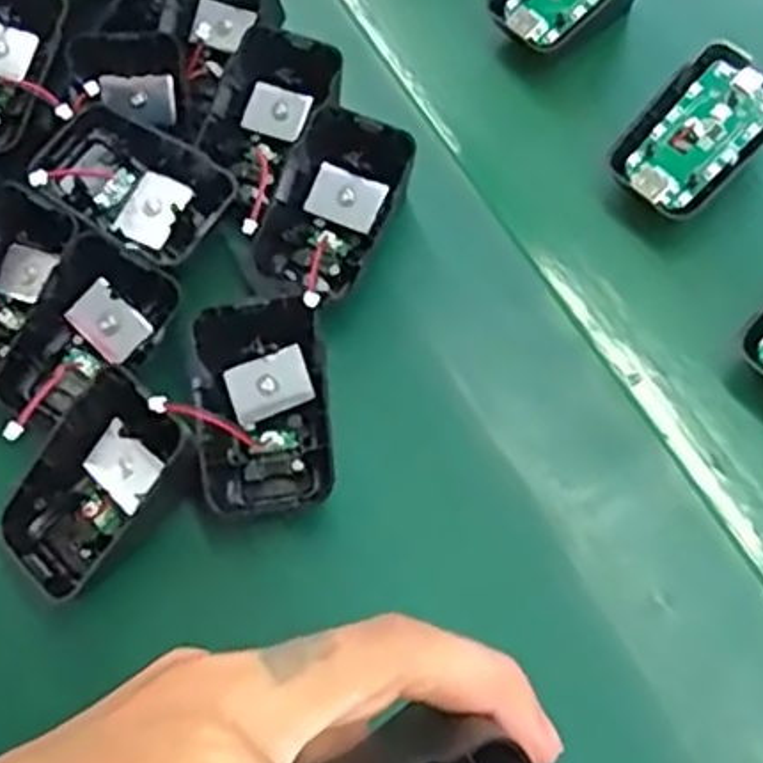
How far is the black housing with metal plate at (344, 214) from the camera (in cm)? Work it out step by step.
Endpoints: (363, 115), (286, 291)
Actual size ≈ 7.1 cm
Size in the image = √((363 − 286)² + (291 − 115)²) = 192 px
Focal length ≈ 990 px
Depth = focal length × actual size ÷ size in the image = 990 × 7.1 ÷ 192 = 36.6 cm
